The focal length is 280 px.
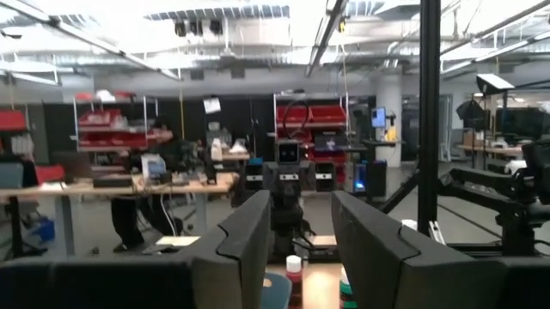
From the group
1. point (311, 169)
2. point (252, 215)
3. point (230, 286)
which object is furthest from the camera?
point (311, 169)

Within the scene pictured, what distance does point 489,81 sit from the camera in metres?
4.21

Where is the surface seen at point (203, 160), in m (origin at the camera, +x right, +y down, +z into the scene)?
(-0.572, 0.031, 2.149)

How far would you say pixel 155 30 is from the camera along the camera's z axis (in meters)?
4.00

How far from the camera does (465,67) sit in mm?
4740

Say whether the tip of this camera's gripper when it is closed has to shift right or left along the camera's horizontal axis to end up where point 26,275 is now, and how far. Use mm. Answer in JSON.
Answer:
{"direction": "left", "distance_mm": 42}

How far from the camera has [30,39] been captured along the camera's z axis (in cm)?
399.4

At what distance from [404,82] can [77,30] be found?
4.74 m

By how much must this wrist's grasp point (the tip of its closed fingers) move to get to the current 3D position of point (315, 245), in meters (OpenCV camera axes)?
(0.098, 0.228, 0.669)

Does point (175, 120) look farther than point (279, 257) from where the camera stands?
Yes

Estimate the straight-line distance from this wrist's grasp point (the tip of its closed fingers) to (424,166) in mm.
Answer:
672

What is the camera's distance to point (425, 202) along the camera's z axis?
691 mm

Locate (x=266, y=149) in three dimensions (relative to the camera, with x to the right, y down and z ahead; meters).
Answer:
(-0.170, -0.116, 4.531)

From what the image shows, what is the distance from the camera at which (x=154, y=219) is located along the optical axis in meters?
2.34

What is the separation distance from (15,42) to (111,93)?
4.411 feet

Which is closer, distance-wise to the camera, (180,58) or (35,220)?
(35,220)

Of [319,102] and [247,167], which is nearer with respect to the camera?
[247,167]

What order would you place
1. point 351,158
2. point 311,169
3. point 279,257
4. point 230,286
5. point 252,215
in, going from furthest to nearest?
point 351,158
point 279,257
point 311,169
point 252,215
point 230,286

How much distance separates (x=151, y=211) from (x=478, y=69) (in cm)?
547.7

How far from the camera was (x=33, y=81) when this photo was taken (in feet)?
14.41

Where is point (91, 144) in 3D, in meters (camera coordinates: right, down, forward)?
(-2.978, -0.198, 4.422)

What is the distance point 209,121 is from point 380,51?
300.2cm

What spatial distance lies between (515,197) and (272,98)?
4.07 meters

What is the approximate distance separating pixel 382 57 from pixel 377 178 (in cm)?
201.1

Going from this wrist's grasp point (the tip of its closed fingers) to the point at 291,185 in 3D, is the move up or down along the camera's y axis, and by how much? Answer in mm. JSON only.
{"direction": "down", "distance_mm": 39}

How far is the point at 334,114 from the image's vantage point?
421.0cm

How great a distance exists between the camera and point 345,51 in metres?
4.41
